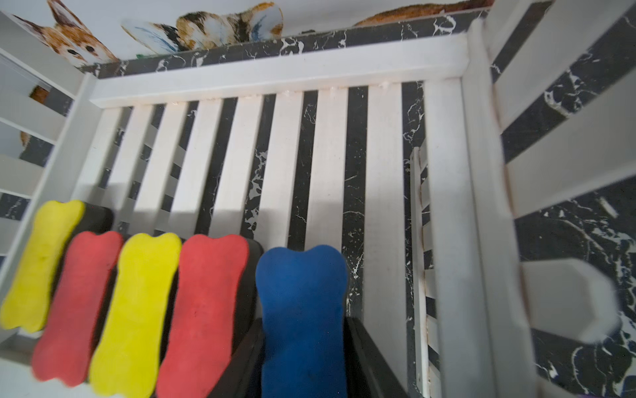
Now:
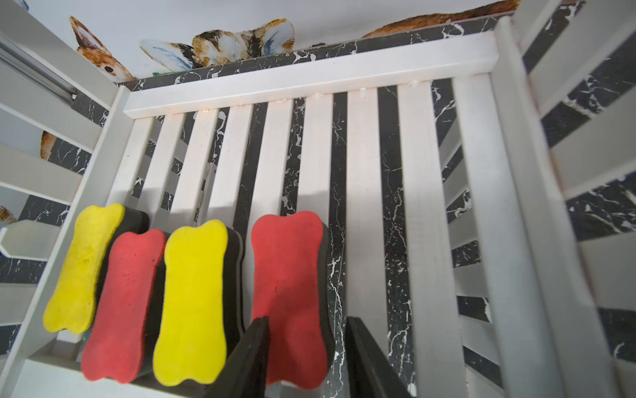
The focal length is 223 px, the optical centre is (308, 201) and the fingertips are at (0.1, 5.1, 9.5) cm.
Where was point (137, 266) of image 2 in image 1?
[92, 269]
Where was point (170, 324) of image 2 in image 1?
[111, 335]
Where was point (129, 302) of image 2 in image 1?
[81, 306]
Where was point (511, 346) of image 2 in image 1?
[452, 359]
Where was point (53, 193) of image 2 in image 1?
[11, 186]
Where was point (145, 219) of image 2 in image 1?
[108, 215]
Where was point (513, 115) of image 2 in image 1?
[477, 125]
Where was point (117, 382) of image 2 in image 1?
[66, 385]
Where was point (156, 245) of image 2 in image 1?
[112, 249]
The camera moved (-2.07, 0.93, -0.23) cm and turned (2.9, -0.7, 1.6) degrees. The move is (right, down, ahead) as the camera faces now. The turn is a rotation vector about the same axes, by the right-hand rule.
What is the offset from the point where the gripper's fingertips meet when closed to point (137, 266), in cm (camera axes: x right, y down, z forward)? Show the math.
In image 1: (92, 269)
Lens distortion: small
With the camera's turn undone = (92, 269) rotated by (-2.9, 0.7, -1.6) degrees = (96, 287)
Parallax in x = 96 - 137 = -41 px
Pixels from centre = 96 - 308 = -212 px
Depth = (focal length * move right - pixels from centre * move ahead) / parallax = (223 * (-2.07) - (-212) * (-0.23)) / (-41) = (-461.61 - 48.76) / (-41) = -510.37 / (-41) = 12.4 cm
Right of the camera ~ -9.5 cm
Down from the camera ~ 3.4 cm
From the fingertips = (right, down, depth) - fingertips = (-9.5, 3.4, 12.4) - (0.1, 5.1, 9.5) = (-9.6, -1.7, 2.9) cm
Would closing now pinch that exact spot? no
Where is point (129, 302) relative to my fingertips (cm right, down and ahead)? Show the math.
In image 1: (81, 306)
Lens distortion: small
With the camera's turn undone = (81, 306) rotated by (-2.9, 0.7, -1.6) degrees = (84, 325)
Parallax in x = 84 - 129 = -45 px
Pixels from centre = 84 - 308 = -224 px
Depth = (focal length * move right - pixels from centre * move ahead) / parallax = (223 * (-2.07) - (-224) * (-0.23)) / (-45) = (-461.61 - 51.52) / (-45) = -513.13 / (-45) = 11.4 cm
Right of the camera ~ -9.2 cm
Down from the camera ~ 4.8 cm
From the fingertips = (right, down, depth) - fingertips = (-9.2, 4.8, 11.4) - (0.1, 5.1, 9.5) = (-9.3, -0.3, 1.9) cm
Would closing now pinch that exact spot? no
